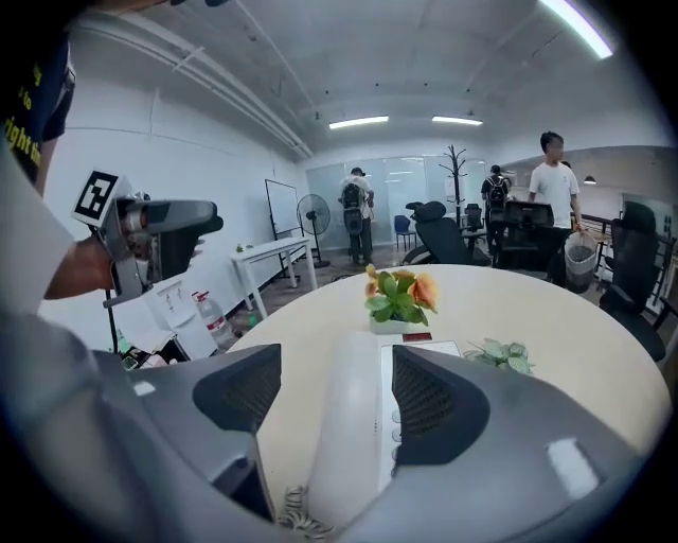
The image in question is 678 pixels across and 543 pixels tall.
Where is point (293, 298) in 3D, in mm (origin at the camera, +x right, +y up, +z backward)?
(-615, -417, -2152)

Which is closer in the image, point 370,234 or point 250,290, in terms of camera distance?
point 250,290

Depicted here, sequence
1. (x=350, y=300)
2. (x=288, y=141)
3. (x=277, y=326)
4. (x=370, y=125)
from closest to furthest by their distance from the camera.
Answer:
(x=277, y=326) < (x=350, y=300) < (x=288, y=141) < (x=370, y=125)

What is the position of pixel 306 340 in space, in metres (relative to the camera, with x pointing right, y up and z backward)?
(-0.066, -0.151, -0.312)

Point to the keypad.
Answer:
[396, 433]

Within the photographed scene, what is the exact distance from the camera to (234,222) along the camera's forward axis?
77.66 inches

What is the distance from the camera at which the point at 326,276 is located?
2.757 m

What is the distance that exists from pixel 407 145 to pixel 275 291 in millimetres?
4762

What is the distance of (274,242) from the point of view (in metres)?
2.041

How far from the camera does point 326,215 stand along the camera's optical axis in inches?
122.12

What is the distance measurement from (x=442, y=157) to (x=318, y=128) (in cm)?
349.4

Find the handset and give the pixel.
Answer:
[349, 415]

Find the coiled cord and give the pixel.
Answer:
(288, 512)

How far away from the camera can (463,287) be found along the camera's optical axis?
15.47 inches

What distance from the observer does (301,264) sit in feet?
11.772

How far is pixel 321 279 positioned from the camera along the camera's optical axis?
104.31 inches

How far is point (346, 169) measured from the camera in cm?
395.0

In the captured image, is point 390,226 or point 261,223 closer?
point 261,223

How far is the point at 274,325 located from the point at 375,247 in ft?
13.587

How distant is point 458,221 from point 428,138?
3.454 meters
